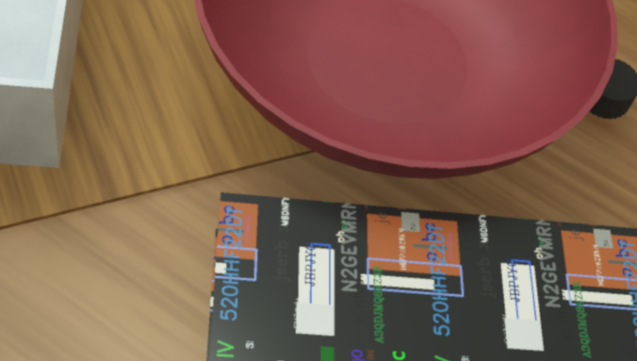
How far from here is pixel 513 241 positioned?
0.449 meters

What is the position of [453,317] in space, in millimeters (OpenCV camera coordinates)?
(52, 52, 425)

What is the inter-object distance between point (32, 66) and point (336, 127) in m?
0.137

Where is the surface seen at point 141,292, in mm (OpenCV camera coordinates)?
(-70, 45, 444)

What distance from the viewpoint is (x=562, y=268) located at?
1.460 ft

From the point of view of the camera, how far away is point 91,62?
1.643 ft

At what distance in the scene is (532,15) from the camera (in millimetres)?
532

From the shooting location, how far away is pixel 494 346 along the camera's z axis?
16.57 inches

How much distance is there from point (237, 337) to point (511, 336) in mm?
105

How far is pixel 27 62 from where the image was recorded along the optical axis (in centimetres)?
49.2

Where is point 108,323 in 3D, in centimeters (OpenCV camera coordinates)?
(-8.2, 5.6, 43.4)

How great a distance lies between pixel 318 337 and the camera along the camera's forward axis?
41.2 centimetres

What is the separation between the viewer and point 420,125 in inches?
19.80

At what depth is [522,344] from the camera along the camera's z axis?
0.423 m
